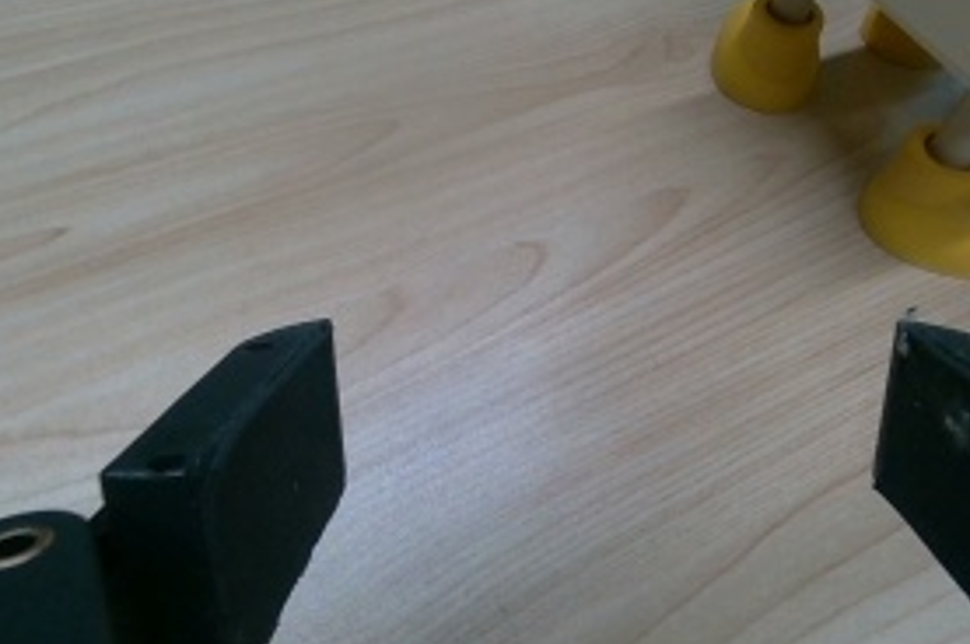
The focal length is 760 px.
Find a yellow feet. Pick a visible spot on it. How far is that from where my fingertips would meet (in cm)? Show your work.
Where the fingertips would meet: at (602, 377), depth: about 11.4 cm
Yellow feet: at (765, 57), depth: about 24.4 cm
Ahead = object depth - fingertip depth = 24.4 - 11.4 = 13.0 cm
Right of the fingertips: about 6.3 cm
Down from the fingertips: about -9.4 cm
Distance = sqrt(ahead^2 + right^2 + down^2) = sqrt(13.0^2 + 6.3^2 + (-9.4)^2) = 17.2 cm
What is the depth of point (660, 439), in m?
0.19
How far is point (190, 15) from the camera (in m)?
0.26
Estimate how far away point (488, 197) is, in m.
0.23
